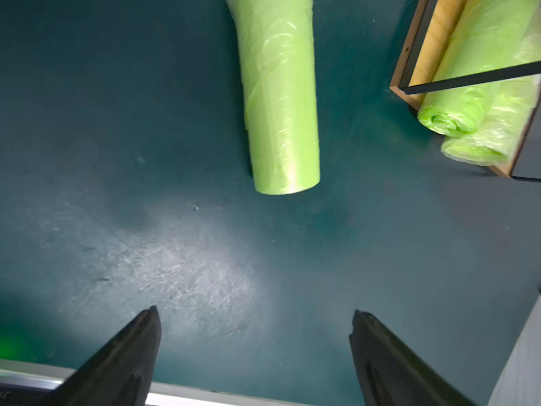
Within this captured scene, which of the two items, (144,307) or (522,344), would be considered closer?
(144,307)

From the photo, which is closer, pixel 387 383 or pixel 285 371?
pixel 387 383

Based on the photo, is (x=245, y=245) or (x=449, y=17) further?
(x=449, y=17)

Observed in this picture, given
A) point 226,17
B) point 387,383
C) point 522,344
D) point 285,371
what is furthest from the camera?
point 522,344

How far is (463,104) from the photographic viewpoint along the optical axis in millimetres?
211

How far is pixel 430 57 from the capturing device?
23.5 cm

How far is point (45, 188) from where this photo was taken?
13.0 cm

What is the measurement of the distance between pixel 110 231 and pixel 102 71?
0.316 feet

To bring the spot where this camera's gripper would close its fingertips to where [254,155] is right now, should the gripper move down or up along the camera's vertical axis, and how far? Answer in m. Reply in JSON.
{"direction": "up", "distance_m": 0.080}

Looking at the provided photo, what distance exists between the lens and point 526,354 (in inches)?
22.50

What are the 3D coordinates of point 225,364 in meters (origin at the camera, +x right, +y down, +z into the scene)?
(-0.043, 0.142, 0.216)

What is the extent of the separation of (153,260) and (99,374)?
4.43 inches

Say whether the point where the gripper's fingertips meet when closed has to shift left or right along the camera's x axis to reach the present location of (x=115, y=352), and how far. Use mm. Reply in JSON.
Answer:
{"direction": "left", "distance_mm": 42}

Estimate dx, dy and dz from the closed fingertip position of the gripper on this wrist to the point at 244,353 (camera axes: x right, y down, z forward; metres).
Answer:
(-0.020, 0.089, 0.128)

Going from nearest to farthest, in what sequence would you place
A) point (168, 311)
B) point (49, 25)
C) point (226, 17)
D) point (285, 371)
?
point (49, 25) → point (226, 17) → point (168, 311) → point (285, 371)

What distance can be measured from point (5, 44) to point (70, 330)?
0.552 feet

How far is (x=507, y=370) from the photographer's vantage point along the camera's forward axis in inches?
22.59

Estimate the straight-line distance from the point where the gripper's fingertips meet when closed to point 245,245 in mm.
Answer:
106

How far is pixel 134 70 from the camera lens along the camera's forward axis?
5.44 inches

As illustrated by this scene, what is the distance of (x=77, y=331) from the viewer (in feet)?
0.507

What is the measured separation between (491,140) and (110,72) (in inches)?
12.85

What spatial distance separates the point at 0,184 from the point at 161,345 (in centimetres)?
15.0

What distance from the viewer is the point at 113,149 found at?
14.2 cm

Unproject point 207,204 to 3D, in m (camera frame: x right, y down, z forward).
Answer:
(-0.050, 0.001, 0.177)

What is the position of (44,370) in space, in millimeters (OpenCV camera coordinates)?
(-156, 109, 150)

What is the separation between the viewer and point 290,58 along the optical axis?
0.144 m

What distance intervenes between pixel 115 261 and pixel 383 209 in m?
0.267
